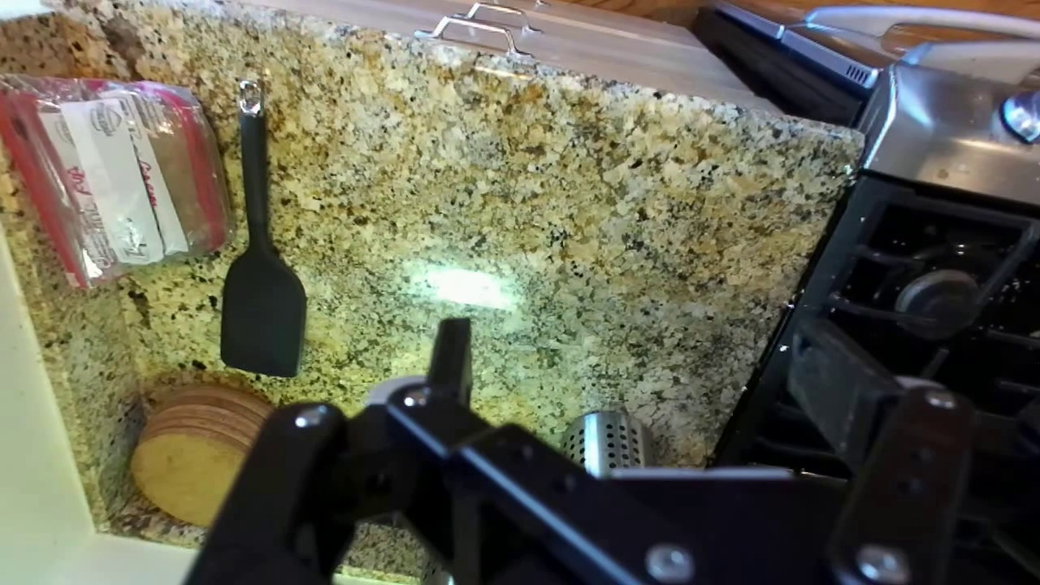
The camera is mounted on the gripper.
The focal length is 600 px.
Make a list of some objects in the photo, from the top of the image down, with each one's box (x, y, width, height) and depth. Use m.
1. black gas stove: [713, 64, 327, 519]; 0.612 m
2. plastic bread bag: [0, 76, 233, 212]; 0.537 m
3. black spatula: [221, 81, 85, 296]; 0.685 m
4. perforated metal utensil holder: [562, 411, 90, 66]; 0.720 m
5. round wooden coaster: [131, 428, 114, 98]; 0.745 m

